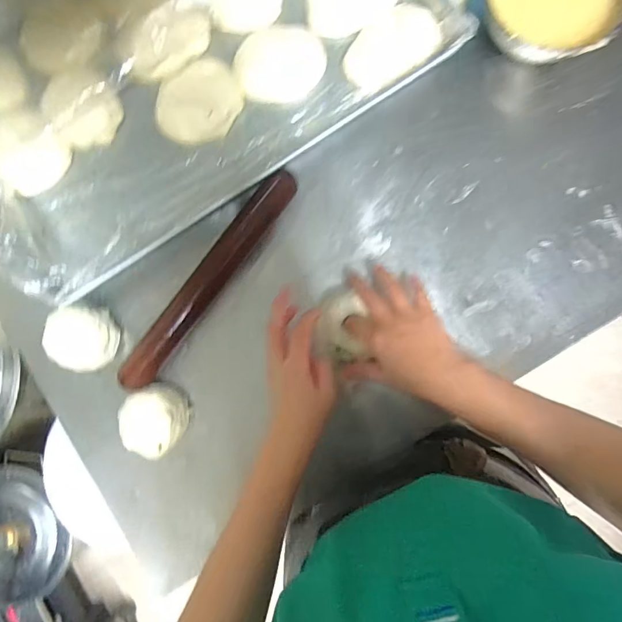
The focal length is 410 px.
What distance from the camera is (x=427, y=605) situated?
203mm

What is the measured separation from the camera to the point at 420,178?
528 millimetres

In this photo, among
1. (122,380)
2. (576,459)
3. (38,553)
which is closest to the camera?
(576,459)

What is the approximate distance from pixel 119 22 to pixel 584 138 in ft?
2.029

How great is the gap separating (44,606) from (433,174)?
4.912 feet

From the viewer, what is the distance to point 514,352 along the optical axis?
1.675 ft

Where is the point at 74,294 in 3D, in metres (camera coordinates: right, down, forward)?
(-0.276, -0.020, 0.480)

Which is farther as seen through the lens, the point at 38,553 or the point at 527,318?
the point at 38,553

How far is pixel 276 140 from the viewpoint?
0.522 m

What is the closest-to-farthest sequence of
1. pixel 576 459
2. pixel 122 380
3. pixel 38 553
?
pixel 576 459 < pixel 122 380 < pixel 38 553

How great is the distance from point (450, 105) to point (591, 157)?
19.0 centimetres

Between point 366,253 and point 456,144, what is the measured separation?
7.18 inches

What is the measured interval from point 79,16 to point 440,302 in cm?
59.7

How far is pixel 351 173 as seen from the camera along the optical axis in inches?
20.63

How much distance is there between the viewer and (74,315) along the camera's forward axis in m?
0.489

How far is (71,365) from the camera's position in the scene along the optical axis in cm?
49.8

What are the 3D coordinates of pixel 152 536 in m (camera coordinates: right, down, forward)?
(-0.196, 0.279, 0.511)

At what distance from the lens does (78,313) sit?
19.00 inches

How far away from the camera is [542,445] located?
0.349 meters

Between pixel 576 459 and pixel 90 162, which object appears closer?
pixel 576 459

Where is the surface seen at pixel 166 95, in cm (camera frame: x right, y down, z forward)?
(-17.9, -26.7, 51.0)

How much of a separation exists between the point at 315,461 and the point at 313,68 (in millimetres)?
509
